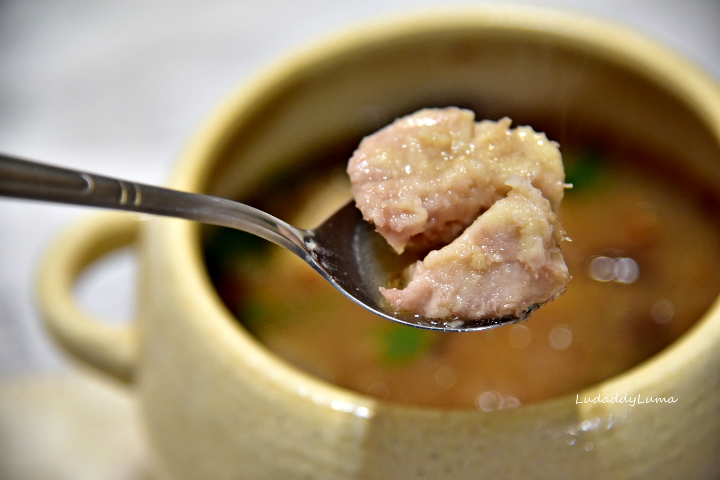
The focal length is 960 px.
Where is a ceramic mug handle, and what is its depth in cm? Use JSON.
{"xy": [63, 300], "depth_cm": 24.3}
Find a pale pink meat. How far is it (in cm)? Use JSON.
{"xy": [445, 172], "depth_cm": 19.2}
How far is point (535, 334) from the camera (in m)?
0.249
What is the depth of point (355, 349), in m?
0.250
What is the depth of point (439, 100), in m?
0.270
